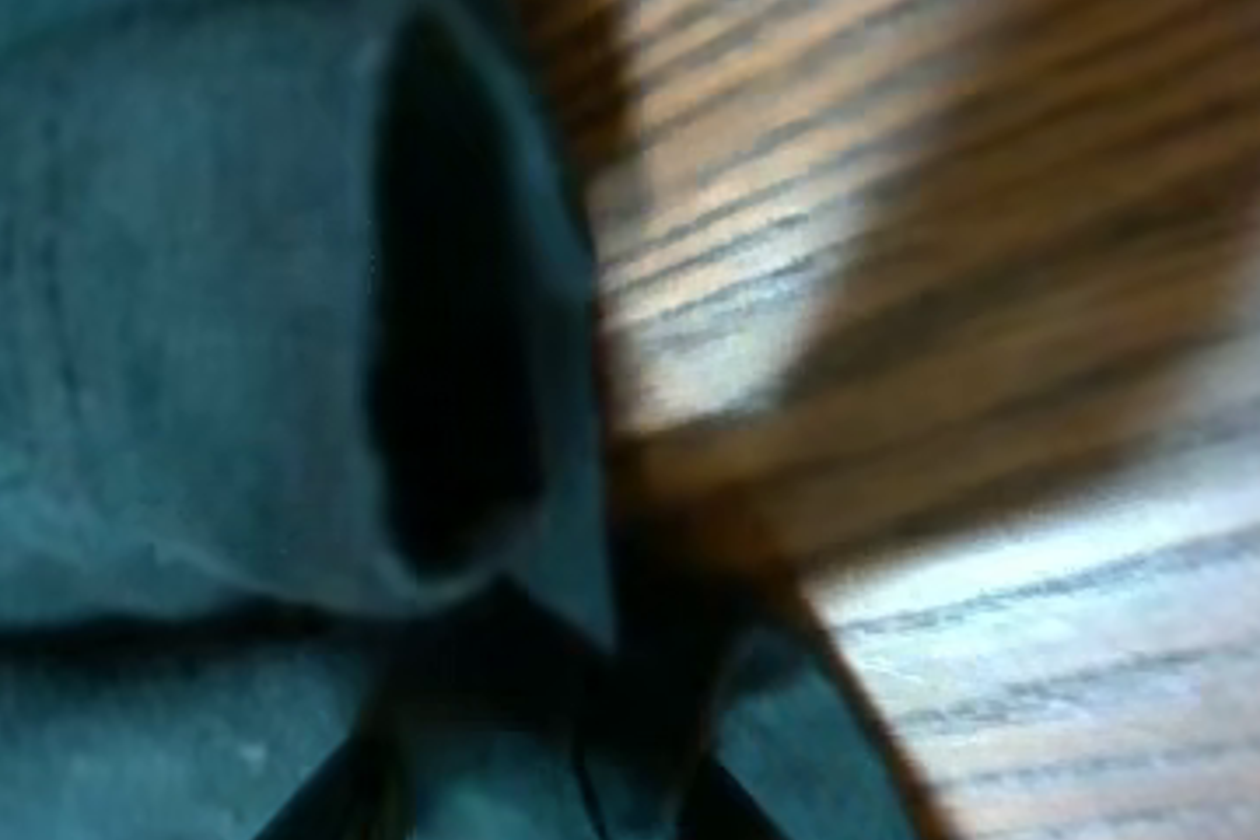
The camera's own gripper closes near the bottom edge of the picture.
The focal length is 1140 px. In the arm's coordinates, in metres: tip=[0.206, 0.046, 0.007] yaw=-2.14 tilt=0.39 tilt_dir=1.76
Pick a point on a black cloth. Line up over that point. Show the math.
Black cloth: at (5, 418)
Spot straight below the gripper: (533, 749)
Gap right in the picture ~ -0.048 m
Gap up in the picture ~ 0.024 m
Picture right, in the arm's axes = (cos(yaw), sin(yaw)) = (cos(-2.14), sin(-2.14)) = (-0.539, -0.842)
Picture up, in the arm's axes = (-sin(yaw), cos(yaw)) = (0.842, -0.539)
Move = gap right * picture right + gap up * picture up = -0.048 * (-0.539, -0.842) + 0.024 * (0.842, -0.539) = (0.046, 0.027) m
Target = tip + move = (0.206, 0.046) + (0.046, 0.027) = (0.252, 0.073) m
Length of the move = sqrt(0.046**2 + 0.027**2) = 0.053 m
Lined up before the move (within 0.02 m)? 0.053 >= 0.02, so no
